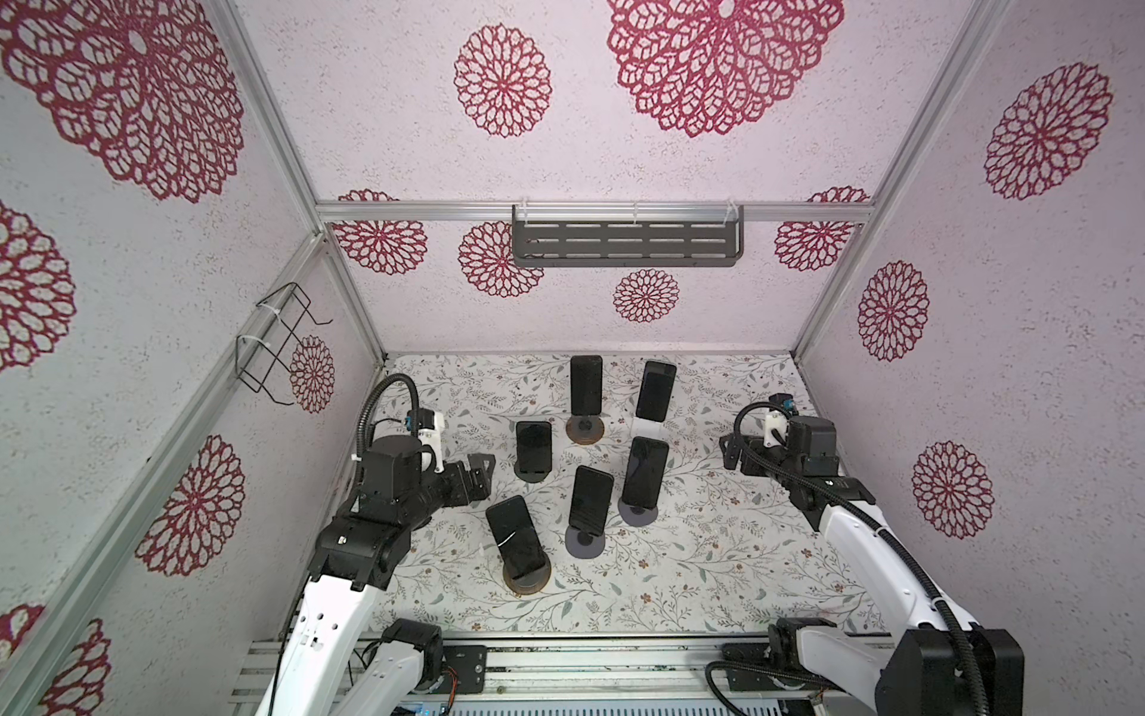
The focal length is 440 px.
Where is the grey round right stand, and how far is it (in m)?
(634, 515), 0.937 m
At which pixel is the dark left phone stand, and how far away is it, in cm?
(530, 471), 96.2 cm
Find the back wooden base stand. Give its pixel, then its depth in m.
(582, 429), 1.074 m
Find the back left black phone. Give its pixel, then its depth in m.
(586, 379), 0.994 m
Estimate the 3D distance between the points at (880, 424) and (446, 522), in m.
0.964
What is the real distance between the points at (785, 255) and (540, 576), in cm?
91.4
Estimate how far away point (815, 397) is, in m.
1.215
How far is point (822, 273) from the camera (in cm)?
109.4
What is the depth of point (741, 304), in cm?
116.9
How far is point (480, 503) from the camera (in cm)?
95.9
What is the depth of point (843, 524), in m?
0.544
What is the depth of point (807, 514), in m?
0.609
